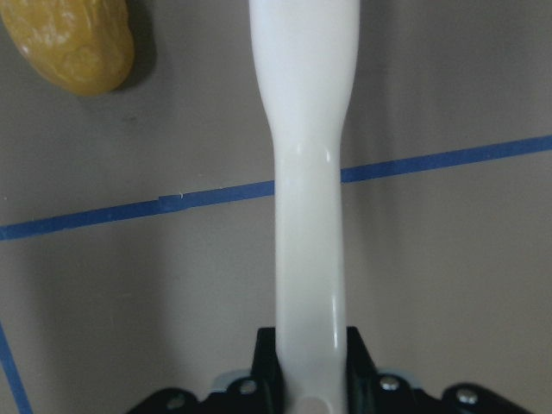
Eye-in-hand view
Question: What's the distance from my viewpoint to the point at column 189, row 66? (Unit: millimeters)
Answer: ~247 mm

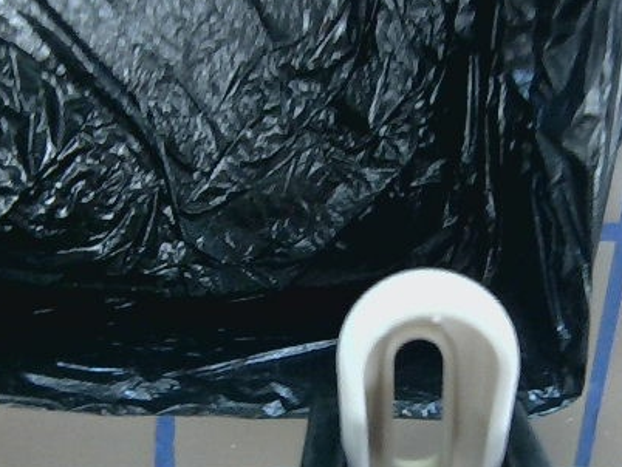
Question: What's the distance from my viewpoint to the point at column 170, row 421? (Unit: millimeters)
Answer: ~389 mm

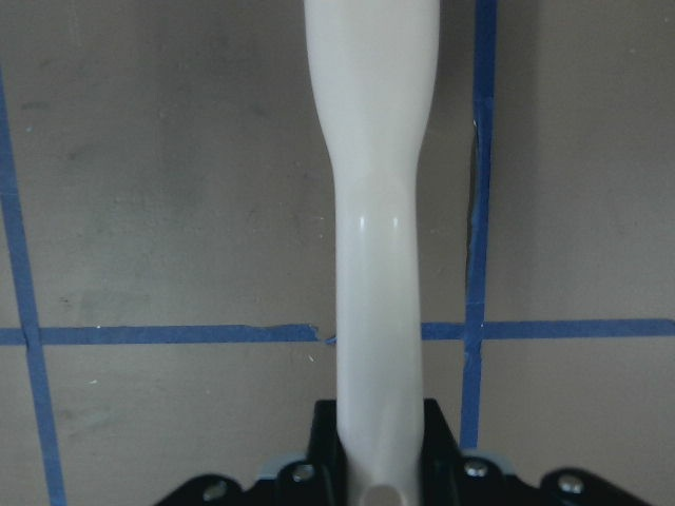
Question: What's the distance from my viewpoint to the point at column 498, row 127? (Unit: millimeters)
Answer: ~235 mm

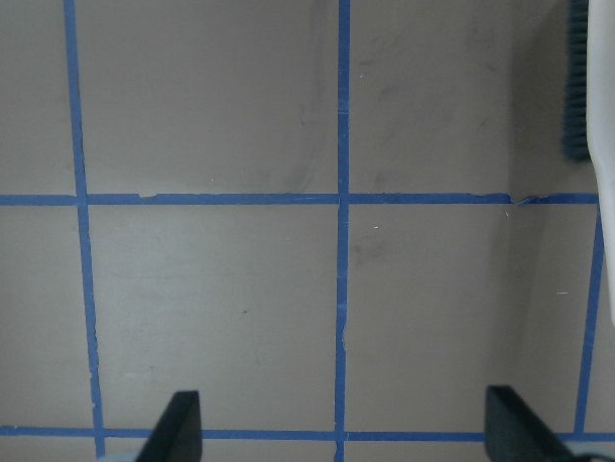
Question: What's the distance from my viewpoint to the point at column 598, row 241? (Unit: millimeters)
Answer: ~431 mm

